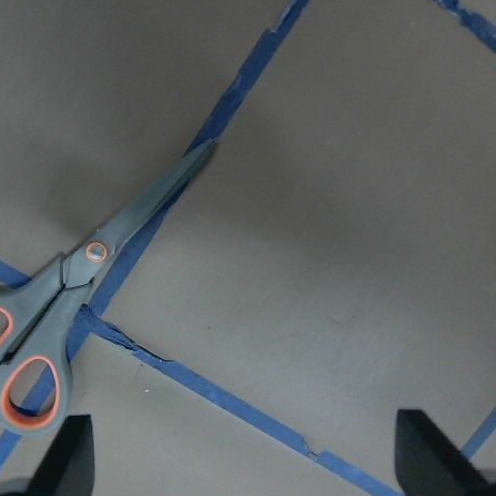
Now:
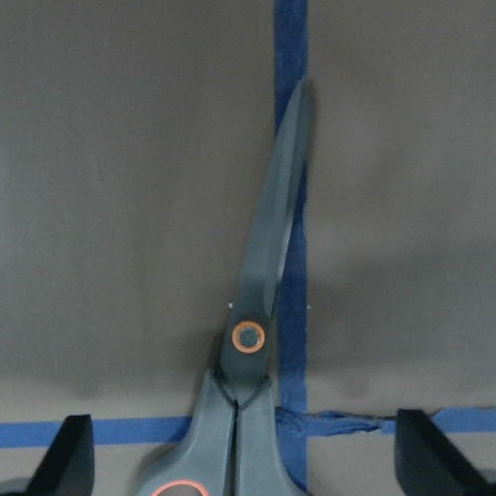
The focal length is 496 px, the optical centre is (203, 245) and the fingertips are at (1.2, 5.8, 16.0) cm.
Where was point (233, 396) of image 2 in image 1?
[65, 280]
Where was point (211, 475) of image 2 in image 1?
[22, 316]
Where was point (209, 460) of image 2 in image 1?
[27, 306]
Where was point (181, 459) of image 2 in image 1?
[11, 296]
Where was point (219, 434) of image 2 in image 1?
[43, 295]
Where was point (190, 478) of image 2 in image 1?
[8, 310]
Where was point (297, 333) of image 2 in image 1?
[123, 271]
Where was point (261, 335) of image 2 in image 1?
[103, 256]
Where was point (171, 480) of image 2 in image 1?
out of view
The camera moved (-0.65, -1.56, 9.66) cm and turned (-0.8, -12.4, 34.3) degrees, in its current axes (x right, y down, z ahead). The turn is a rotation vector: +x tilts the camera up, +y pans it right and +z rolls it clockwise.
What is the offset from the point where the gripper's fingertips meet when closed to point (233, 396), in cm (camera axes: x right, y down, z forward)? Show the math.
Match in image 1: (65, 280)
Lens distortion: small
Corrected for the turn = (65, 280) rotated by (0.8, 12.4, -34.3) degrees = (210, 311)
Disparity in y = 311 - 396 = -85 px
Pixels from centre = 311 - 245 = 66 px
Depth = (focal length × move down - pixels from centre × move ahead) / disparity = (496 × (-1.56) - 66 × 9.66) / (-85) = (-773.76 - 637.56) / (-85) = -1411.32 / (-85) = 16.6 cm
Right of the camera = (x - centre x) × depth / focal length = (233 - 203) × 16.6 / 496 = 1.0 cm
Down from the camera = (y - centre y) × depth / focal length = (396 - 245) × 16.6 / 496 = 5.1 cm
From the fingertips = (right, down, depth) - fingertips = (1.0, 5.1, 16.6) - (1.2, 5.8, 16.0) = (-0.2, -0.7, 0.6) cm
Between the fingers? maybe
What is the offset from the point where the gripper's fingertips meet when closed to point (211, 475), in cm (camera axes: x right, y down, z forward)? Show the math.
Match in image 1: (22, 316)
Lens distortion: small
Corrected for the turn = (22, 316) rotated by (0.8, 12.4, -34.3) degrees = (196, 362)
Disparity in y = 362 - 475 = -113 px
Pixels from centre = 362 - 245 = 117 px
Depth = (focal length × move down - pixels from centre × move ahead) / disparity = (496 × (-1.56) - 117 × 9.66) / (-113) = (-773.76 - 1130.22) / (-113) = -1903.98 / (-113) = 16.8 cm
Right of the camera = (x - centre x) × depth / focal length = (211 - 203) × 16.8 / 496 = 0.3 cm
Down from the camera = (y - centre y) × depth / focal length = (475 - 245) × 16.8 / 496 = 7.8 cm
From the fingertips = (right, down, depth) - fingertips = (0.3, 7.8, 16.8) - (1.2, 5.8, 16.0) = (-0.9, 2.0, 0.8) cm
Between the fingers? no
